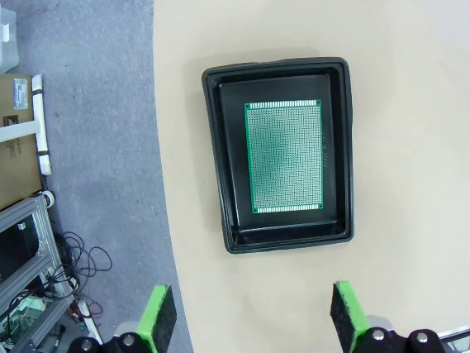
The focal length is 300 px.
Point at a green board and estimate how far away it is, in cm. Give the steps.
Position in the image: (285, 156)
Edges: (282, 101), (290, 211)
Apparent span = sqrt((290 - 282)**2 + (211 - 101)**2) = 110 px
Real span ~ 11.9 cm
Depth = focal length * real span / apparent span = 300 * 11.9 / 110 = 32.5 cm
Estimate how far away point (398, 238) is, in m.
0.34
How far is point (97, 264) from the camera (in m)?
1.38
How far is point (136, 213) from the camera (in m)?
1.28
